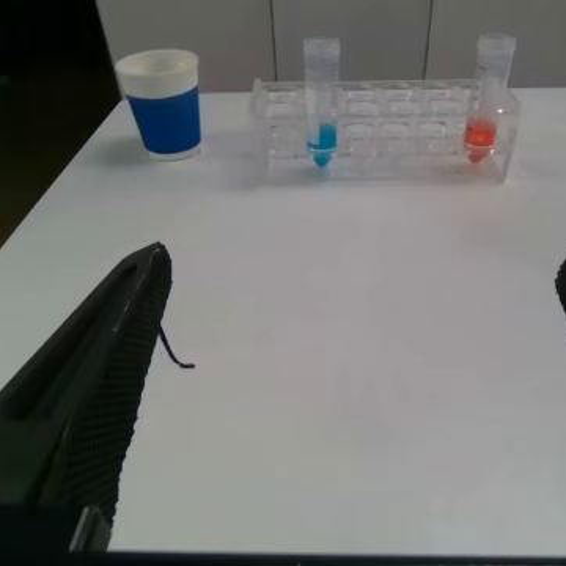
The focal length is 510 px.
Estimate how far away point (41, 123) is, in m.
2.528
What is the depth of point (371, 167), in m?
0.480
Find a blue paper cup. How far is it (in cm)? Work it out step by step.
Pixel: (159, 77)
Edge pixels: (156, 51), (161, 159)
Span in pixels = √((161 − 156)² + (159 − 51)²) = 108 px
Actual span ≈ 10.7 cm
Depth = focal length × actual span / span in pixels = 510 × 10.7 / 108 = 50.5 cm
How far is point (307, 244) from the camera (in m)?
0.409
